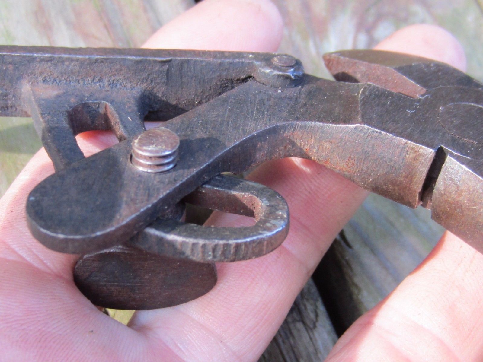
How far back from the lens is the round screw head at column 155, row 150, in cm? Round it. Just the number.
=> 10
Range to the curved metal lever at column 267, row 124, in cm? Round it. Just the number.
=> 11
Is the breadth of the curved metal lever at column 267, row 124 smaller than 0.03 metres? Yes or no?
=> Yes
